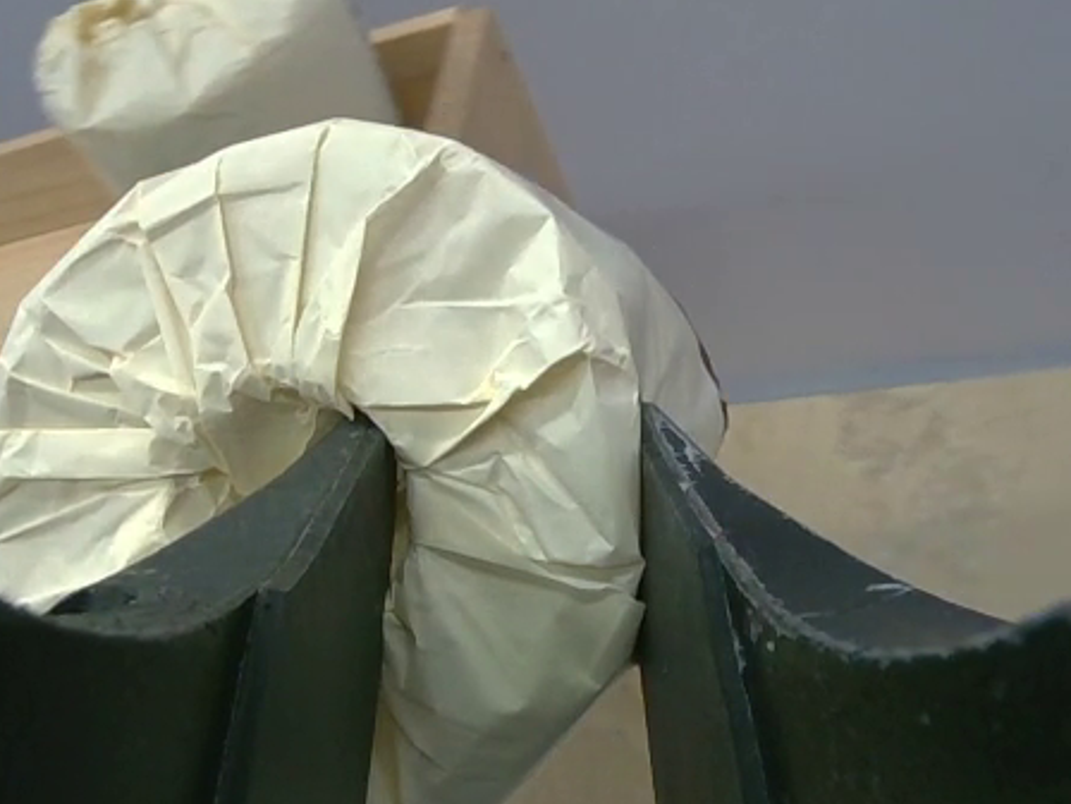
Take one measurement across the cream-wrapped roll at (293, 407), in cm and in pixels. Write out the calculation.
True size ≈ 10.0 cm
Edges: (72, 249), (629, 646)
Size in the image = √((629 - 72)² + (646 - 249)²) = 684 px
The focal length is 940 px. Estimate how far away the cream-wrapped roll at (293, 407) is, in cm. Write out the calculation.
Distance = focal length · true size / size in the image = 940 · 10.0 / 684 = 13.7 cm
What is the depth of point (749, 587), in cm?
7.5
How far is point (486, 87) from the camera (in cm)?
38.3
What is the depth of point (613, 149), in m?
0.66
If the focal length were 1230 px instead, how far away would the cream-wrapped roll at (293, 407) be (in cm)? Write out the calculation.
Distance = focal length · true size / size in the image = 1230 · 10.0 / 684 = 18.0 cm
